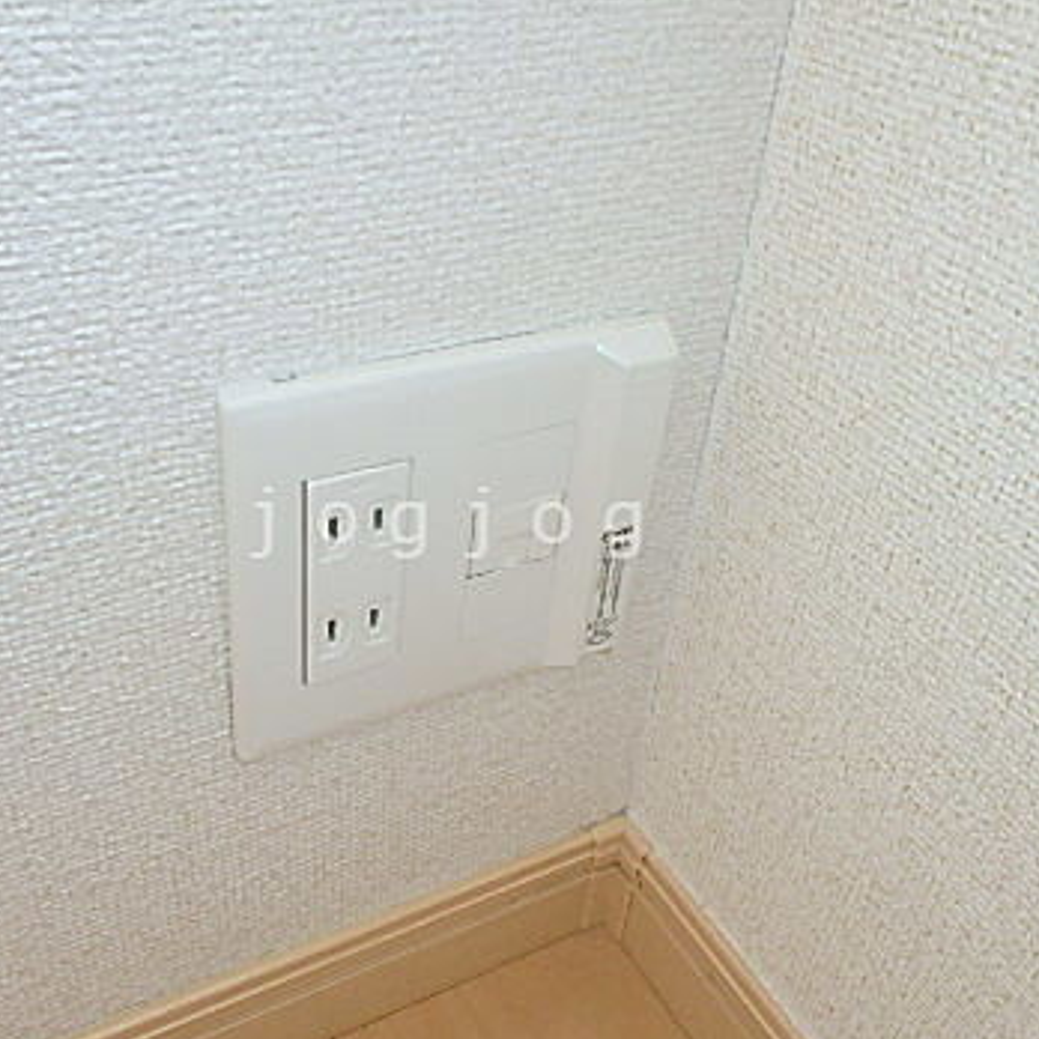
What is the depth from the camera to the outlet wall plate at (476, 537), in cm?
33.0
